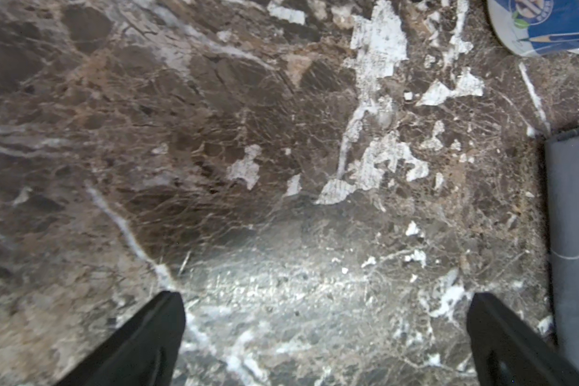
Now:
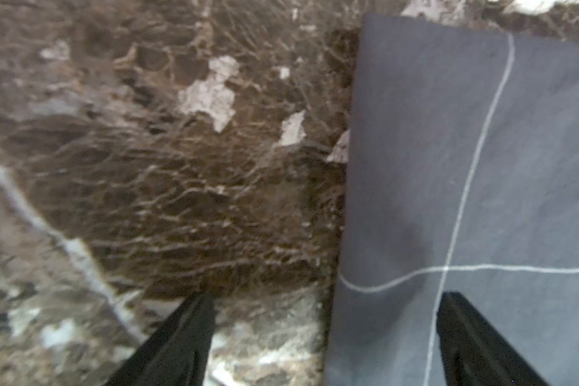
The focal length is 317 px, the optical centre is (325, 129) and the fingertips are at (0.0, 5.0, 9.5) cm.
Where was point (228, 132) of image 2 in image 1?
[255, 189]
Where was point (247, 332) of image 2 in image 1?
[267, 329]
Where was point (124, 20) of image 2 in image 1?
[198, 129]
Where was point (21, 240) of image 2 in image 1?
[130, 266]
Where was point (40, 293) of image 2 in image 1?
[137, 303]
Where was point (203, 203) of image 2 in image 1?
[240, 236]
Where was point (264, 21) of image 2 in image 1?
[275, 123]
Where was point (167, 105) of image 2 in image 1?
[220, 176]
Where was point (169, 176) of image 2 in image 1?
[220, 220]
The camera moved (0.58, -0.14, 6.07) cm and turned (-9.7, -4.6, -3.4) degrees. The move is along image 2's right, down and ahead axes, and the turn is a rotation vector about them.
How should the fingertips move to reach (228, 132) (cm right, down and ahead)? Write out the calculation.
Same point in image 1: (255, 189)
Lens distortion: small
Corrected for the turn = (255, 189) rotated by (9.7, 4.6, 3.4) degrees = (280, 131)
Disparity in x = 280 - 228 = 52 px
Pixels from centre = 280 - 325 = -45 px
Depth = (focal length * move right - pixels from centre * move ahead) / disparity = (317 * 0.58 - (-45) * 6.07) / 52 = (183.86 - (-273.15)) / 52 = 457.01 / 52 = 8.8 cm
Right of the camera = (x - centre x) * depth / focal length = (228 - 325) * 8.8 / 317 = -2.7 cm
Down from the camera = (y - centre y) * depth / focal length = (132 - 129) * 8.8 / 317 = 0.1 cm
From the fingertips = (right, down, depth) - fingertips = (-2.7, 0.1, 8.8) - (0.0, 5.0, 9.5) = (-2.7, -4.9, -0.7) cm
Is that point where the fingertips would close? no
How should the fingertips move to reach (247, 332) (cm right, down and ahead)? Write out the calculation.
Same point in image 1: (267, 329)
Lens distortion: small
Corrected for the turn = (267, 329) rotated by (9.7, 4.6, 3.4) degrees = (288, 256)
Disparity in y = 256 - 332 = -76 px
Pixels from centre = 256 - 129 = 127 px
Depth = (focal length * move down - pixels from centre * move ahead) / disparity = (317 * (-0.14) - 127 * 6.07) / (-76) = (-44.38 - 770.89) / (-76) = -815.27 / (-76) = 10.7 cm
Right of the camera ≈ -2.6 cm
Down from the camera ≈ 6.5 cm
From the fingertips = (right, down, depth) - fingertips = (-2.6, 6.5, 10.7) - (0.0, 5.0, 9.5) = (-2.6, 1.5, 1.2) cm
Is that point where the fingertips would close? maybe
